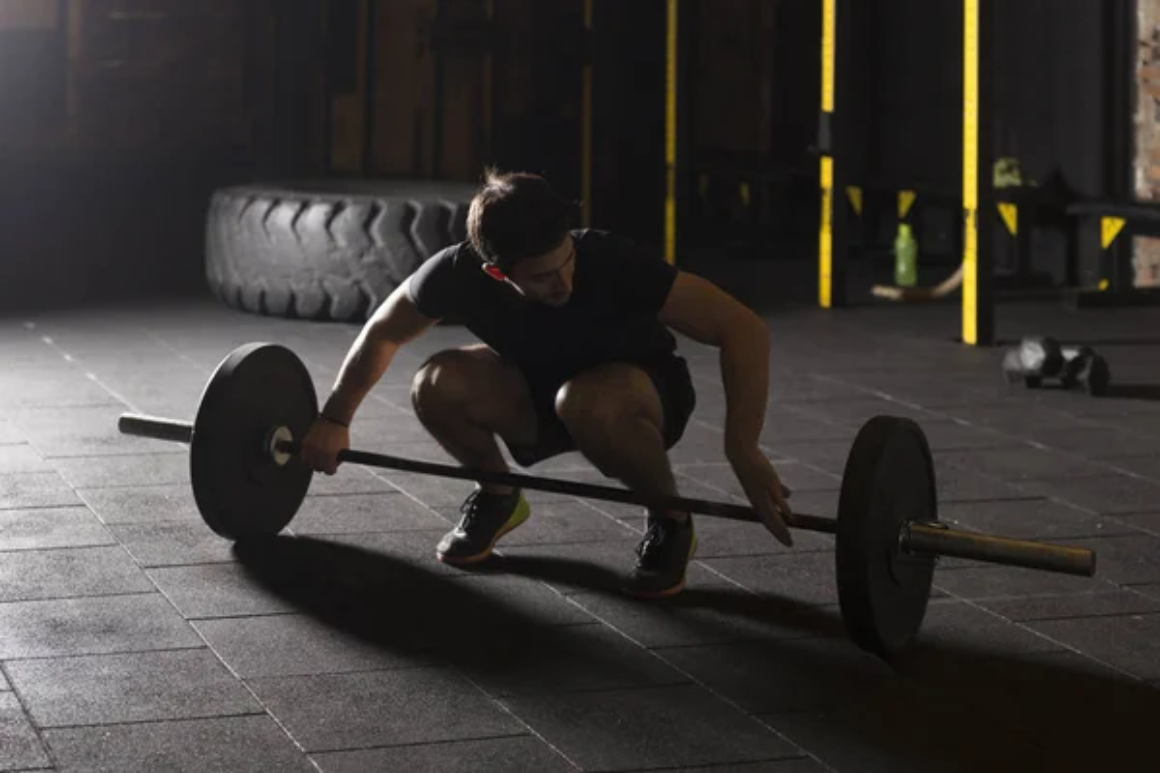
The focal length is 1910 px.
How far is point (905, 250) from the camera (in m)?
7.508
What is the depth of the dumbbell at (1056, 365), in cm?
517.2
